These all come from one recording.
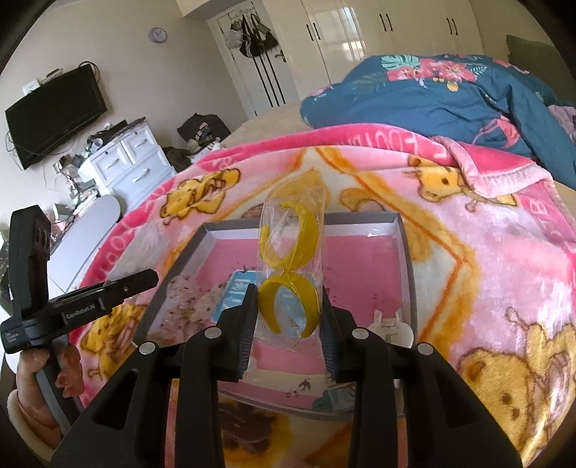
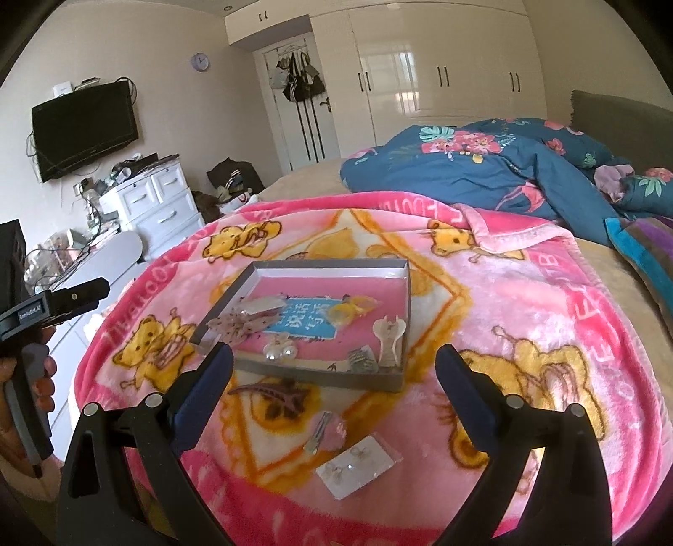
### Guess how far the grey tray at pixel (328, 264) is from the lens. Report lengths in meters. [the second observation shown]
0.467 m from the camera.

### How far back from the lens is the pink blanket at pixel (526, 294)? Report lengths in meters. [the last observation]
0.322 m from the camera.

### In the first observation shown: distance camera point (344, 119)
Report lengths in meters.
About 0.465 m.

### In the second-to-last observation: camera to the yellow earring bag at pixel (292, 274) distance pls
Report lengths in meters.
About 0.107 m.

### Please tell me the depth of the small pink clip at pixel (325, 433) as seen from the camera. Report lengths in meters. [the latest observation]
Somewhere near 0.210 m.

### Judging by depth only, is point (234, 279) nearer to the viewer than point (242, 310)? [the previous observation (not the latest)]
no

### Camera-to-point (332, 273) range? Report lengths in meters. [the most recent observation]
0.472 m from the camera.

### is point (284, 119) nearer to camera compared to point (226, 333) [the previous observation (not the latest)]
no

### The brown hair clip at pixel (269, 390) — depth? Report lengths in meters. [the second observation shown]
0.292 m or so.

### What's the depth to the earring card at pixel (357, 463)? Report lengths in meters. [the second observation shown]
The depth is 0.191 m.

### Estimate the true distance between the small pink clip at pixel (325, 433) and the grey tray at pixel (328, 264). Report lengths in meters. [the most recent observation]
About 0.307 m, straight-line.

